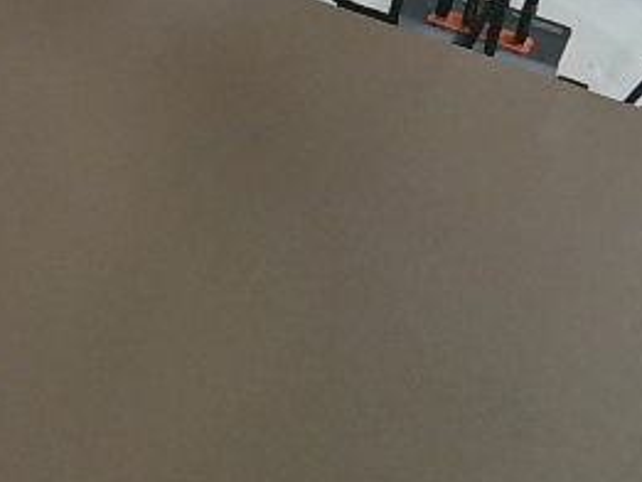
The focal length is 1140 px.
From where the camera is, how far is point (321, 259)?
0.457m

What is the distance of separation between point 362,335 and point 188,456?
81mm

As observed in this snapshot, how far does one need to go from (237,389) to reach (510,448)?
0.343 feet

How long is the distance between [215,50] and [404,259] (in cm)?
13.1

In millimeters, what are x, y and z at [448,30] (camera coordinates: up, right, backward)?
(113, 69, -609)

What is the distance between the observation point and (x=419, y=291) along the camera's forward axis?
451 mm

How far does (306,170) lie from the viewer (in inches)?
18.77

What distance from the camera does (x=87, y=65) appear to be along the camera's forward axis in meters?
0.501

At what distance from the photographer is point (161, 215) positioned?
0.465 meters

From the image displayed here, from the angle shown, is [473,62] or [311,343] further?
[473,62]

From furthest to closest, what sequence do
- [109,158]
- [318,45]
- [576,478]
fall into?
[318,45], [109,158], [576,478]

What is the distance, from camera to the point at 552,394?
0.430 metres

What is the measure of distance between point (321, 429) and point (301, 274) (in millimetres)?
65

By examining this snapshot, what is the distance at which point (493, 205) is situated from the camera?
1.543 ft

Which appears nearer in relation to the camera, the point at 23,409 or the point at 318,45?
the point at 23,409

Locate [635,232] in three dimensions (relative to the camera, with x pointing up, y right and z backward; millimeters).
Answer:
(4, 131, -466)

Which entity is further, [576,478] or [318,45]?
[318,45]

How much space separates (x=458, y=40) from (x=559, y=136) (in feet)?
0.449

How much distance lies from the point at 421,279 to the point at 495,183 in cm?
5.6

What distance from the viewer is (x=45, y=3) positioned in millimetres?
516

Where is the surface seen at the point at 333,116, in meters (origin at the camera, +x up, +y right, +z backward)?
(0.053, 0.005, -0.491)

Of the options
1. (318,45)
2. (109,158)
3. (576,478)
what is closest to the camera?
(576,478)

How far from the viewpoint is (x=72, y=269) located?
45.3 centimetres
